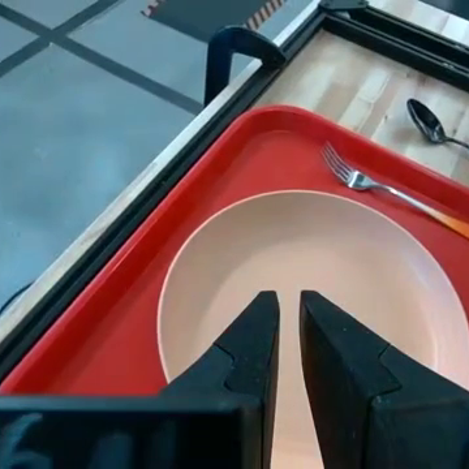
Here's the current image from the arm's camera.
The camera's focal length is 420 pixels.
<question>Measured only along the gripper's pointing direction, how far away from the fingertips is the tray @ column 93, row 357?</question>
<answer>7.2 inches.</answer>
<question>Which direction and how far sideways to align the fingertips with the tray?</question>
<answer>Left: 5.4 inches.</answer>
<question>To grab the fork, do I steer left or right?</question>
<answer>Right.</answer>
<question>Please check if the fingers are aligned to the plate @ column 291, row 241 within 1.5 inches. Return a boolean.</question>
<answer>False</answer>
<question>how much further does the gripper need to advance to be level with the plate</question>
<answer>11.1 inches.</answer>
